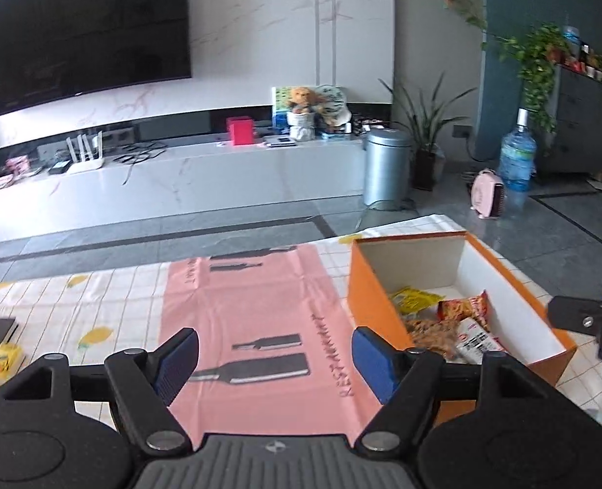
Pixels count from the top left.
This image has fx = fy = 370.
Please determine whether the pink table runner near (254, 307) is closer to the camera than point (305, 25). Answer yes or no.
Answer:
yes
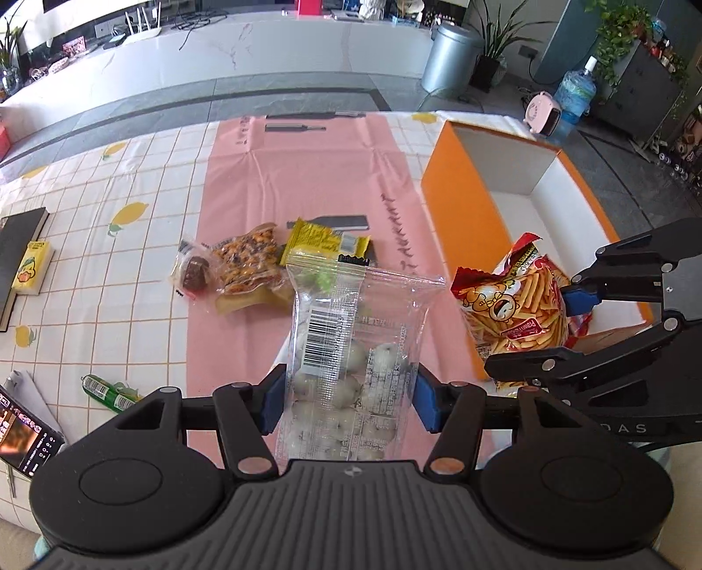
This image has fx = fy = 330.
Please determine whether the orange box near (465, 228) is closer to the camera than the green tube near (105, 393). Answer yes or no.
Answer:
no
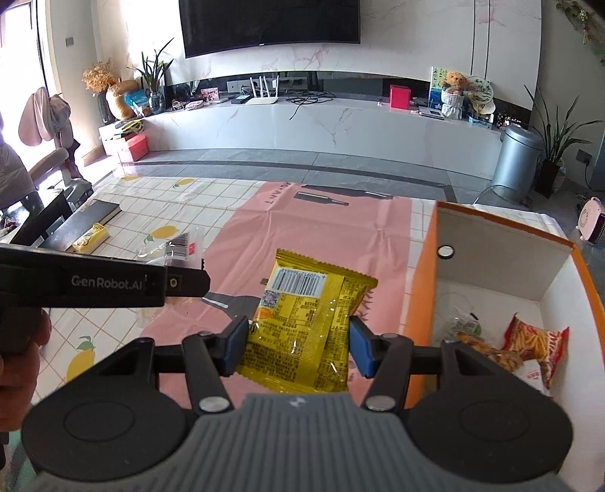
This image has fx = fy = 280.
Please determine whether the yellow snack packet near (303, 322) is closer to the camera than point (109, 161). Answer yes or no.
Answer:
yes
